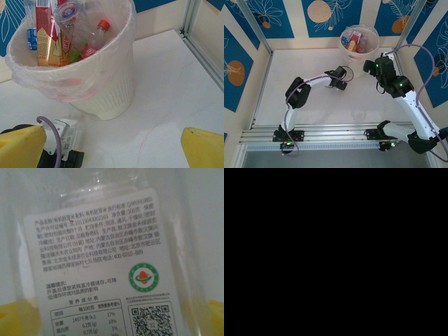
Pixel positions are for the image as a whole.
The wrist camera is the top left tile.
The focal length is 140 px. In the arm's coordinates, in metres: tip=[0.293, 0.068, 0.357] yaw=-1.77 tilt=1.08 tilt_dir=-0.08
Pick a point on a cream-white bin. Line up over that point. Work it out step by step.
Cream-white bin: at (112, 94)
Going straight down, the gripper lands at: (139, 166)
Offset right in the picture ≈ -0.044 m
Offset up in the picture ≈ 0.141 m
Picture right, in the arm's axes = (cos(yaw), sin(yaw)) = (cos(-1.77), sin(-1.77)) = (-0.198, -0.980)
Picture up, in the arm's axes = (-sin(yaw), cos(yaw)) = (0.980, -0.198)
Move = offset right × picture right + offset up × picture up = -0.044 × (-0.198, -0.980) + 0.141 × (0.980, -0.198) = (0.147, 0.015) m
New position = tip + move = (0.293, 0.068) + (0.147, 0.015) = (0.440, 0.083) m
Length of the move = √(0.147² + 0.015²) = 0.148 m
Lined up to begin with (within 0.02 m)? 0.148 ≥ 0.02, so no
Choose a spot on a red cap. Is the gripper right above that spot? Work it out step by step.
Red cap: at (103, 24)
Going straight down, the gripper lands at: (139, 166)
Offset right in the picture ≈ -0.056 m
Offset up in the picture ≈ 0.332 m
Picture right, in the arm's axes = (cos(yaw), sin(yaw)) = (cos(-1.77), sin(-1.77)) = (-0.198, -0.980)
Picture up, in the arm's axes = (-sin(yaw), cos(yaw)) = (0.980, -0.198)
Move = offset right × picture right + offset up × picture up = -0.056 × (-0.198, -0.980) + 0.332 × (0.980, -0.198) = (0.336, -0.011) m
New position = tip + move = (0.293, 0.068) + (0.336, -0.011) = (0.629, 0.057) m
Length of the move = √(0.336² + (-0.011)²) = 0.336 m
Lined up (within 0.02 m)? 0.336 ≥ 0.02, so no
